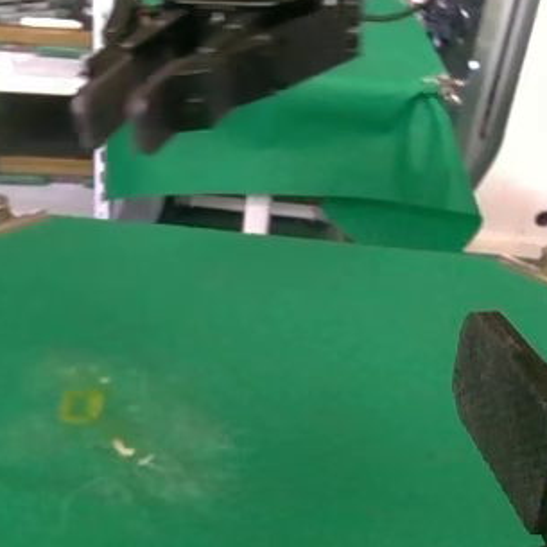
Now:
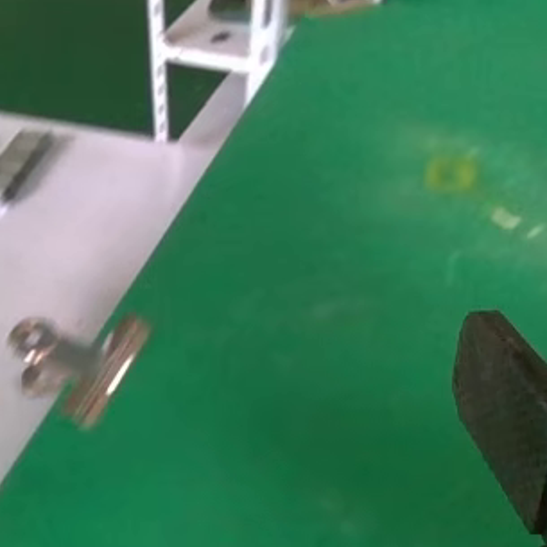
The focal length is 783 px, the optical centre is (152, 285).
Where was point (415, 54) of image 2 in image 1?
[72, 274]
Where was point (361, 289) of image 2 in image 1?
out of view
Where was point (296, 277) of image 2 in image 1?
out of view
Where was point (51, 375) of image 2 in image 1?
out of view
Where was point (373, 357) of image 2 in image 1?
out of view
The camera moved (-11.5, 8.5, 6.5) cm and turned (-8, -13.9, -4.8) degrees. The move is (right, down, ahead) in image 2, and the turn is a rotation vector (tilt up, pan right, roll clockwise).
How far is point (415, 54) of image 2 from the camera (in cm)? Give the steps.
Match in image 1: (72, 274)
Lens distortion: small
Without the rotation = (72, 274) rotated by (8, 13.9, 4.8) degrees = (269, 164)
Disparity in x = 269 - 415 = -146 px
Pixels from centre = 269 - 152 = 117 px
Depth = (focal length × move right - pixels from centre × move ahead) / disparity = (783 × (-11.5) - 117 × 6.5) / (-146) = (-9004.5 - 760.5) / (-146) = -9765 / (-146) = 66.9 cm
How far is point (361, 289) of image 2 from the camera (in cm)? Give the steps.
Match in image 1: out of view, so can't triangulate
Estimated depth ≈ 44.9 cm
